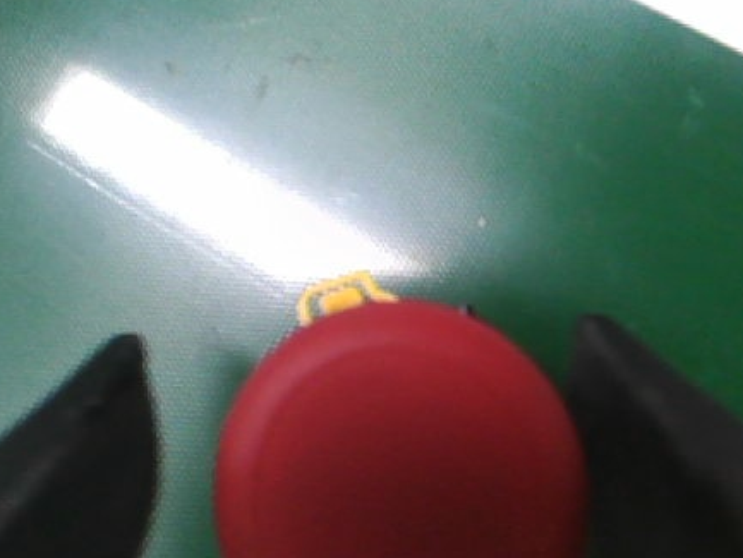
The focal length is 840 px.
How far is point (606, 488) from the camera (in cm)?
10.1
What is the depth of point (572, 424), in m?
0.106
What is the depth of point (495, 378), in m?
0.104
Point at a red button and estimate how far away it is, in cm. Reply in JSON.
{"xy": [400, 454], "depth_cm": 10.1}
